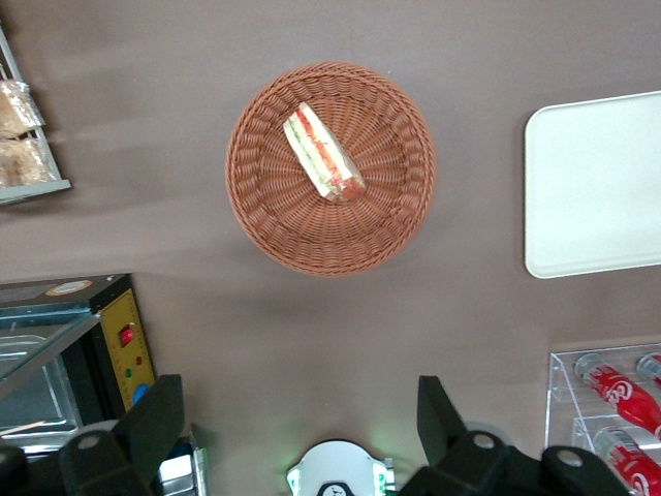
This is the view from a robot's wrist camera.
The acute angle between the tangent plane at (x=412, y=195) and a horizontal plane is 56 degrees.
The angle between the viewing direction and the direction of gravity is 15 degrees.
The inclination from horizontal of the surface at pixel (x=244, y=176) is 57 degrees.
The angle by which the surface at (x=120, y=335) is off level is 90 degrees.
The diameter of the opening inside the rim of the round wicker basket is 27.4 centimetres.
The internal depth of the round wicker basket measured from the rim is 4.6 centimetres.
